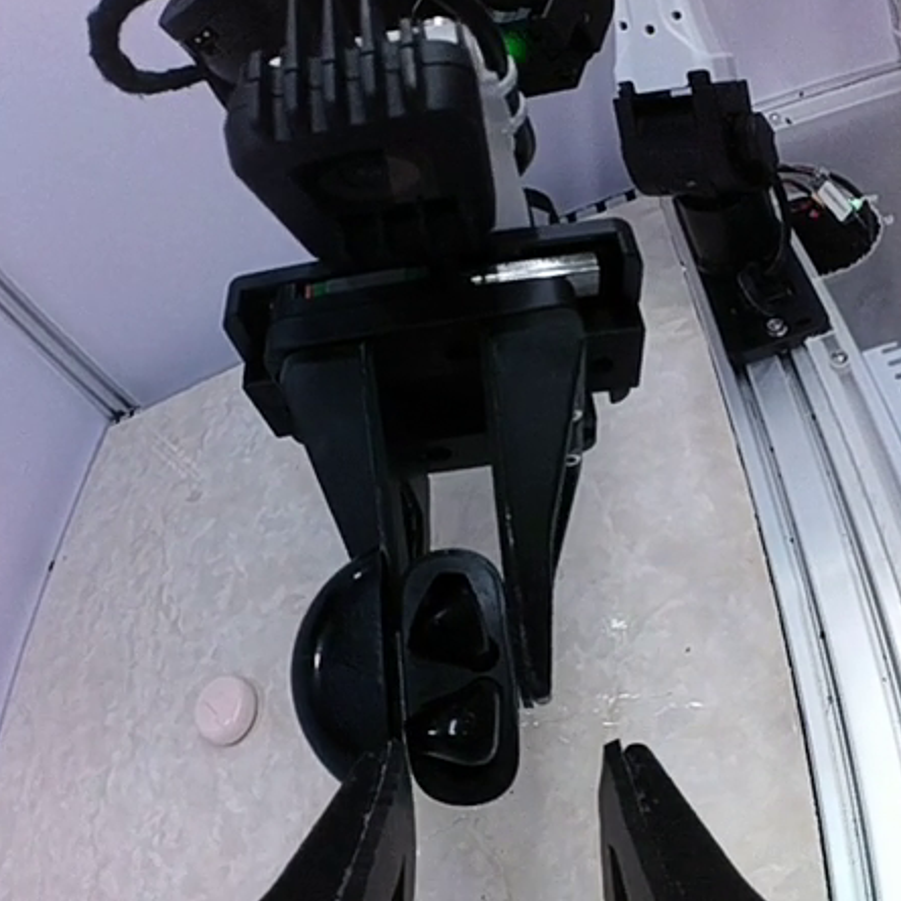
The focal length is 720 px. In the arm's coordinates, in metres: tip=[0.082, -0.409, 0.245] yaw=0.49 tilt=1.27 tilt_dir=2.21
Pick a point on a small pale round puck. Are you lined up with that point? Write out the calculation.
Small pale round puck: at (230, 699)
Going straight down, the gripper lands at: (750, 889)
Offset right in the picture ≈ -0.302 m
Offset up in the picture ≈ 0.141 m
Picture right, in the arm's axes = (cos(yaw), sin(yaw)) = (cos(0.49), sin(0.49)) = (0.882, 0.471)
Picture up, in the arm's axes = (-sin(yaw), cos(yaw)) = (-0.471, 0.882)
Move = offset right * picture right + offset up * picture up = -0.302 * (0.882, 0.471) + 0.141 * (-0.471, 0.882) = (-0.333, -0.018) m
New position = tip + move = (0.082, -0.409) + (-0.333, -0.018) = (-0.251, -0.427) m
Distance to move = sqrt((-0.333)^2 + (-0.018)^2) = 0.333 m
Lined up (within 0.02 m)? 0.333 >= 0.02, so no
